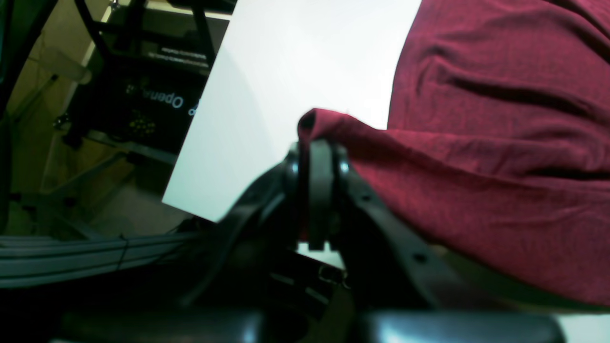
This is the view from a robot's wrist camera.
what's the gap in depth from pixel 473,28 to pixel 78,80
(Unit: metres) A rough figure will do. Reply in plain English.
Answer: Roughly 0.69 m farther from the camera.
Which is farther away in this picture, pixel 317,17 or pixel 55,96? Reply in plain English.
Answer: Pixel 55,96 is deeper.
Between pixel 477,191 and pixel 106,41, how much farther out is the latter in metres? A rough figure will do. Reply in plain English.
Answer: About 0.72 m further away.
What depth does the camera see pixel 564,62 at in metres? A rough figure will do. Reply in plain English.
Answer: 0.23 m.
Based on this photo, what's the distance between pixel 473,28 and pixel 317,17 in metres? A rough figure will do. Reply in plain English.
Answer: Around 0.16 m.
